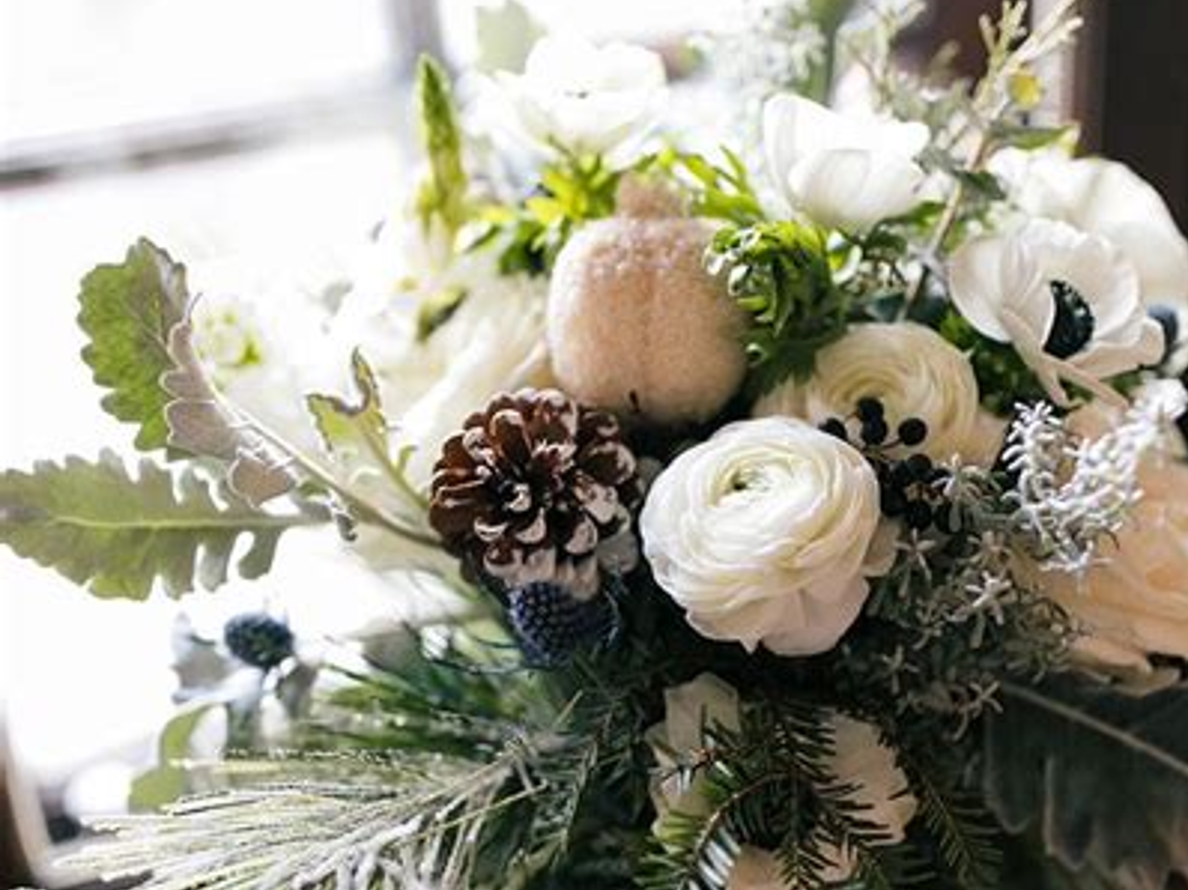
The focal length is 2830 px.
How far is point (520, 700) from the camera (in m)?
0.686
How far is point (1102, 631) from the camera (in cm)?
66.0
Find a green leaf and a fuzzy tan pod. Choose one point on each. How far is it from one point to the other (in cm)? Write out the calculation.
Green leaf: at (1150, 775), depth ≈ 69.8 cm
Fuzzy tan pod: at (646, 315), depth ≈ 64.5 cm
Gap across the image ≈ 16.4 cm
Depth gap = 69.8 − 64.5 = 5.3 cm
Distance = √(gap across the image² + depth gap²) = √(16.4² + 5.3²) = 17.2 cm
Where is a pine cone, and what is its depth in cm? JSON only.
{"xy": [535, 494], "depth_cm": 62.9}
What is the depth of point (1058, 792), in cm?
69.2
